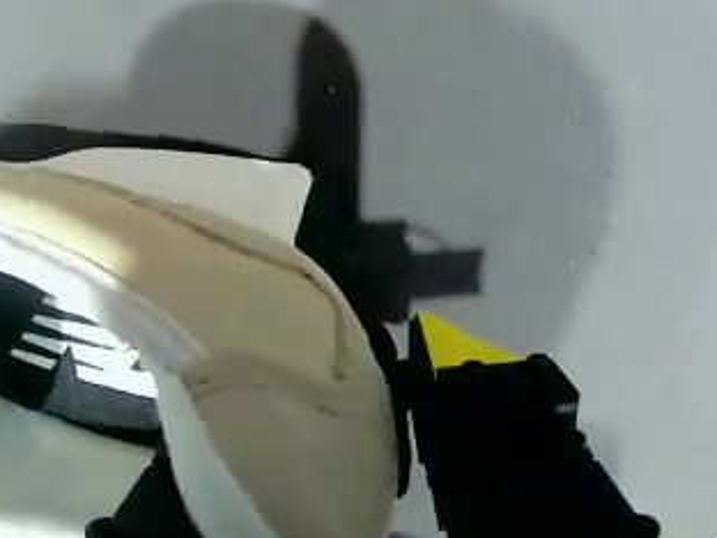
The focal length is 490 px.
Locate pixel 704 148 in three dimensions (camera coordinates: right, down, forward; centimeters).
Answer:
(13.9, -3.9, 15.6)

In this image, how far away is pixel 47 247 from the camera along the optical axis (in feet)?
0.255

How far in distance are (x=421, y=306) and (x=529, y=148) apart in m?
0.063

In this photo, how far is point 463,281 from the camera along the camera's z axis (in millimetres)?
160

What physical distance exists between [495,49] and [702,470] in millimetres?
265

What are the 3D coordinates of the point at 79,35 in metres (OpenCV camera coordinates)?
(-0.091, -0.068, 0.123)

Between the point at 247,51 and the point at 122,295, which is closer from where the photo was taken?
the point at 122,295

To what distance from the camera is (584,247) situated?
162 mm

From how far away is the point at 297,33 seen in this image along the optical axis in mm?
131

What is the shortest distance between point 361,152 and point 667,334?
0.152 m

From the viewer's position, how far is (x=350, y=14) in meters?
0.130

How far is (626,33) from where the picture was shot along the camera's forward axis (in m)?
0.139

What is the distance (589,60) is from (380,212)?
0.088 m

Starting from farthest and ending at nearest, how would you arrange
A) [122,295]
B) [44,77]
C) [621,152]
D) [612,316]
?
1. [612,316]
2. [621,152]
3. [44,77]
4. [122,295]

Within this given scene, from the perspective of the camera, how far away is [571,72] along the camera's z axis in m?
0.142

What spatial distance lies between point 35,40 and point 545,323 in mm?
203

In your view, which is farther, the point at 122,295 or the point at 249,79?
the point at 249,79

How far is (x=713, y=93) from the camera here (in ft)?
0.490

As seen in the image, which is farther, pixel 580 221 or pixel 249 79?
pixel 580 221

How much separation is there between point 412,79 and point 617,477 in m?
0.211

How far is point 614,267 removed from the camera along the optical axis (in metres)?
0.166

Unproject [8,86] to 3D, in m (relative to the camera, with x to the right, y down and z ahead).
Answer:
(-0.120, -0.052, 0.125)

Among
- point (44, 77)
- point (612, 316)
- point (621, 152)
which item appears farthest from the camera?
point (612, 316)
